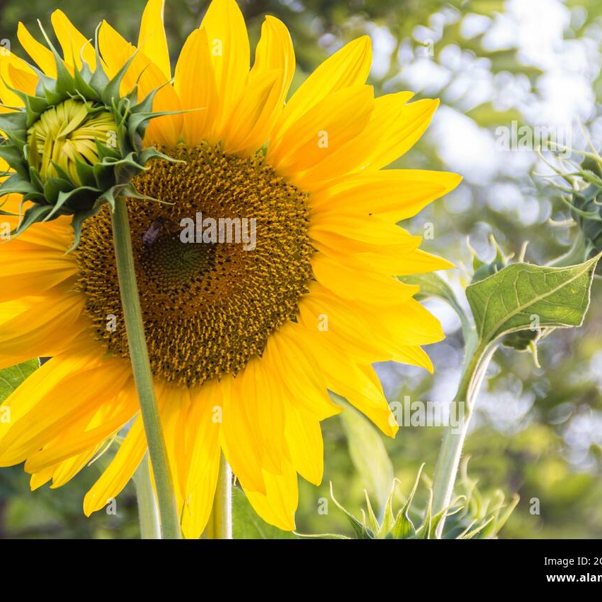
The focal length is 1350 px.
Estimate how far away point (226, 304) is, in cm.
59.4
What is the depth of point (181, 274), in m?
0.58
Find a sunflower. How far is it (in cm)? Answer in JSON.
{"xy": [209, 289], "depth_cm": 59.0}
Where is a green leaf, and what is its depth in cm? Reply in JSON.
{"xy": [531, 298], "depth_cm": 52.8}
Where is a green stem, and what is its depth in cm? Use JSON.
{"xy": [143, 370], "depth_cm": 44.6}
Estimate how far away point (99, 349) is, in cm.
58.7
